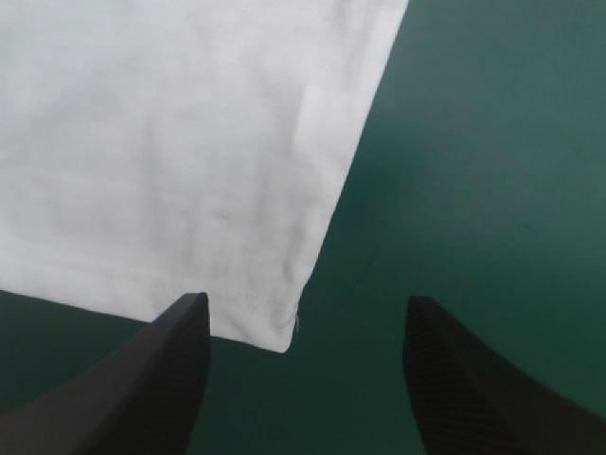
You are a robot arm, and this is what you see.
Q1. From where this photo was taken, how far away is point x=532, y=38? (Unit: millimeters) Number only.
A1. 161

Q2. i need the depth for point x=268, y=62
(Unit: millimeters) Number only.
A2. 158

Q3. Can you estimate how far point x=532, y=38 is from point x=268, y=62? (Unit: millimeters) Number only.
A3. 90

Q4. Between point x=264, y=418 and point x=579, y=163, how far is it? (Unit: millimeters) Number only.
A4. 163

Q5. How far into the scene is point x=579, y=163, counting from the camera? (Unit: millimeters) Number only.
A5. 173

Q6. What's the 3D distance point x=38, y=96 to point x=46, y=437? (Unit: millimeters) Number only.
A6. 135

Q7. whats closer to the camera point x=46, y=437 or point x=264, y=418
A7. point x=46, y=437

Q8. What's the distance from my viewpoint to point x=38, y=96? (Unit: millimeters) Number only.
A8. 163

